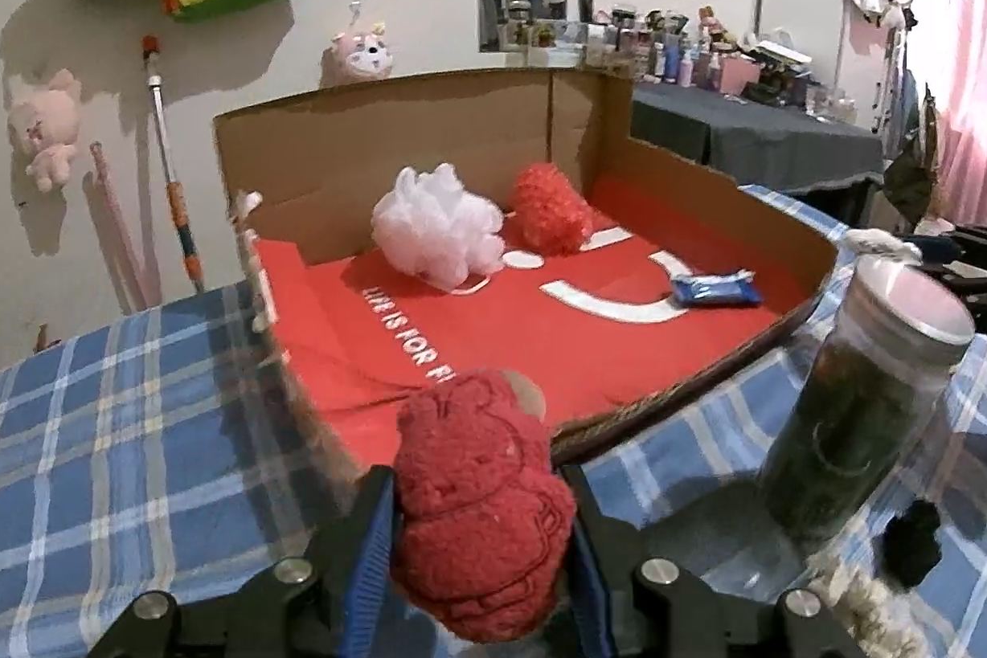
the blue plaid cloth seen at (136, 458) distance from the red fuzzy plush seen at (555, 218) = 13.3 inches.
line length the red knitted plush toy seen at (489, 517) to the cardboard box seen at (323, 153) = 12.4 inches.
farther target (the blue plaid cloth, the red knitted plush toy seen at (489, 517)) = The blue plaid cloth.
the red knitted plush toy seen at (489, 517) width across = 1.5 inches.
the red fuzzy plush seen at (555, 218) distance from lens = 14.7 inches.
